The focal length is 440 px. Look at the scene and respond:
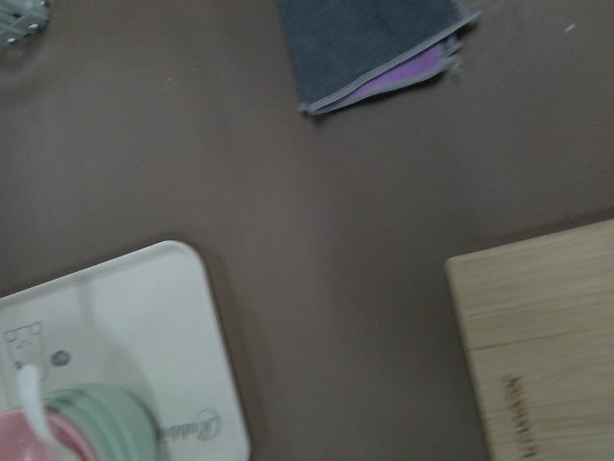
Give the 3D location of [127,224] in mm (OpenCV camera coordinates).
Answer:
(-174, -5, 426)

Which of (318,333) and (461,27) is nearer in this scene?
(461,27)

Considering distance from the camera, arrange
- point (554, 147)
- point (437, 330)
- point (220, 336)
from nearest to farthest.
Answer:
point (554, 147)
point (437, 330)
point (220, 336)

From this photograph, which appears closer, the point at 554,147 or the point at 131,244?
the point at 554,147

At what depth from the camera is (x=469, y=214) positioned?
324 millimetres

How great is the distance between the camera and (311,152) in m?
0.362

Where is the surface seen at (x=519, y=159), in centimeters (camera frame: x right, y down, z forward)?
(14.8, -4.9, 31.1)

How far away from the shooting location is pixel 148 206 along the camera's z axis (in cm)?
41.7

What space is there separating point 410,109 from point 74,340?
0.391 metres

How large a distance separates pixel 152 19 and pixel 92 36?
0.071 metres

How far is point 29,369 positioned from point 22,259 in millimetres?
172

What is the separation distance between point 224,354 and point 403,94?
26.4 centimetres

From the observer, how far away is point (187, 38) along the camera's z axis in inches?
15.61

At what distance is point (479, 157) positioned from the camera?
320mm

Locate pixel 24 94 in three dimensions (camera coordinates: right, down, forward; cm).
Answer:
(-29.9, -14.2, 46.5)

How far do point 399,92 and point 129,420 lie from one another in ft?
1.144

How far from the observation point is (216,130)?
39.1 cm

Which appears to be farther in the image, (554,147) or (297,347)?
(297,347)

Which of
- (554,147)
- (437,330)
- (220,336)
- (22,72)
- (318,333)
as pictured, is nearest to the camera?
(554,147)

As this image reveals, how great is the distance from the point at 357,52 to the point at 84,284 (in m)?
0.338

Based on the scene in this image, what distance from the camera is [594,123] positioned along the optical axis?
0.967 feet

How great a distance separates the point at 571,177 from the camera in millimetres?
301

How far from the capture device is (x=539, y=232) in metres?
0.309
